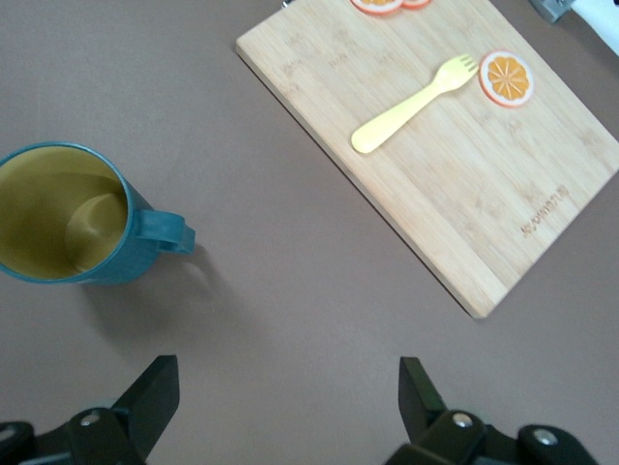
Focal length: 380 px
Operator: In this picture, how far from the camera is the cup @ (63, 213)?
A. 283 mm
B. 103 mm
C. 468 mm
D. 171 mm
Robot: A
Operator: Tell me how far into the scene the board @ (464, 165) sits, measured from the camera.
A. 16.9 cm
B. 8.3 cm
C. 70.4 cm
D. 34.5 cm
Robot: D
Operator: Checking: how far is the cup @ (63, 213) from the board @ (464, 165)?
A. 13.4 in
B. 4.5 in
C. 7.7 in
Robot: A
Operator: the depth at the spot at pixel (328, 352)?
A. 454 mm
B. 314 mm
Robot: B
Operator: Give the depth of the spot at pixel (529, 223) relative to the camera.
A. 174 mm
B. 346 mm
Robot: B
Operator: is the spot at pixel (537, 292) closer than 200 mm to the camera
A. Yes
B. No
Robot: B
